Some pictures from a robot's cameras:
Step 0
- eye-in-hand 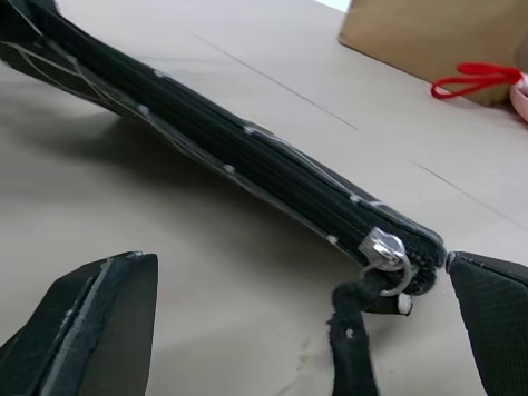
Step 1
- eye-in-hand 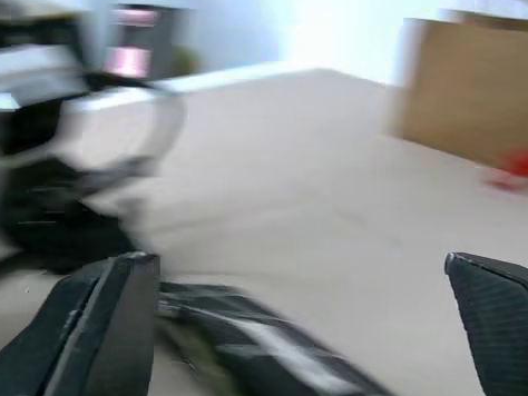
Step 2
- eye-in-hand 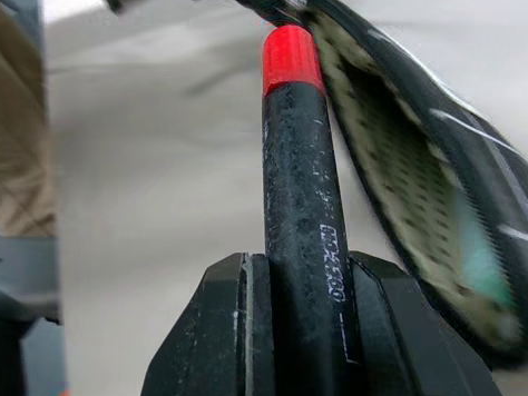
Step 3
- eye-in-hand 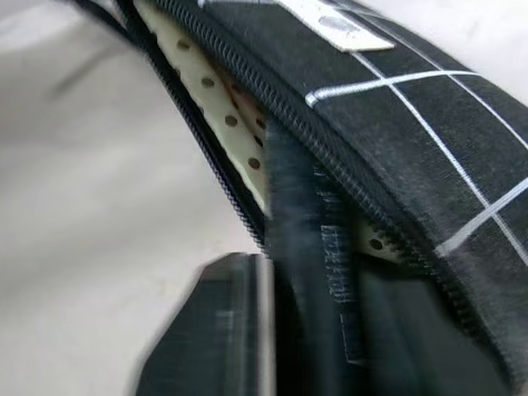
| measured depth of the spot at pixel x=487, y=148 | 0.115 m. |
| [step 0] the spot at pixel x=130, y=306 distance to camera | 0.077 m. |
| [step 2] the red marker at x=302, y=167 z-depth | 0.101 m. |
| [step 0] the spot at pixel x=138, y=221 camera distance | 0.194 m. |
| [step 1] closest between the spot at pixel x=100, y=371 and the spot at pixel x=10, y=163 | The spot at pixel x=100, y=371. |
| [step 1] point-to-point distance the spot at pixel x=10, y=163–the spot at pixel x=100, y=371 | 0.185 m. |
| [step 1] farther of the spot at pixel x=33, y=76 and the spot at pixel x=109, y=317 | The spot at pixel x=33, y=76. |
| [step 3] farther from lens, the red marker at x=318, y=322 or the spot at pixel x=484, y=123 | The spot at pixel x=484, y=123. |
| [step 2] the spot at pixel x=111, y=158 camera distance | 0.288 m. |
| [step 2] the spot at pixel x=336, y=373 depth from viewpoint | 0.070 m. |
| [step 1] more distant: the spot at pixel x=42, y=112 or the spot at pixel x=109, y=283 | The spot at pixel x=42, y=112. |
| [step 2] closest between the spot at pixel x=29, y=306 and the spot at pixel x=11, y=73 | The spot at pixel x=29, y=306. |
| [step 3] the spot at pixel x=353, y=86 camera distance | 0.114 m. |
